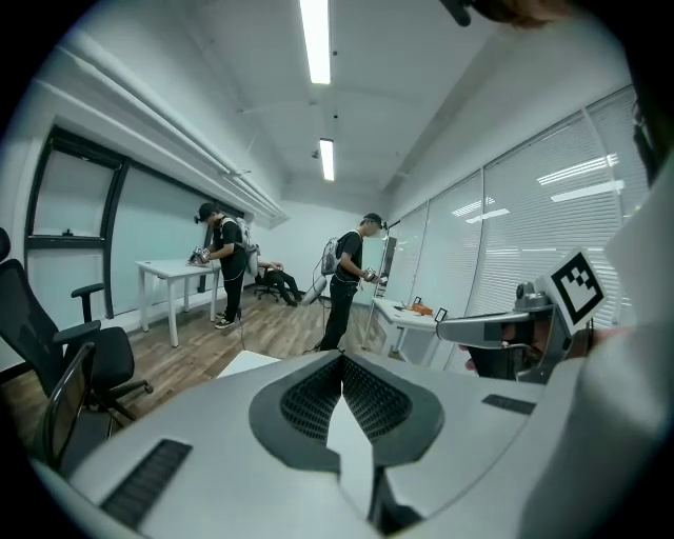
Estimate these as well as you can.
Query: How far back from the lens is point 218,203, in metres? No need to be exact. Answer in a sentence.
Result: The camera is 2.4m from point 218,203.
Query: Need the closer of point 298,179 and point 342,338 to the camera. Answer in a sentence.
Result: Point 342,338 sits closer.
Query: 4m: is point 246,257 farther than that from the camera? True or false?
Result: False.
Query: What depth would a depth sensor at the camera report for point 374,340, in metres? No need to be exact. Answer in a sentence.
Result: The camera is 2.5m from point 374,340.
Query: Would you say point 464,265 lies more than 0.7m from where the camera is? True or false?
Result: True.
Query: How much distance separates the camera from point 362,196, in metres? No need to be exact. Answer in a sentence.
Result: The depth is 4.1m.
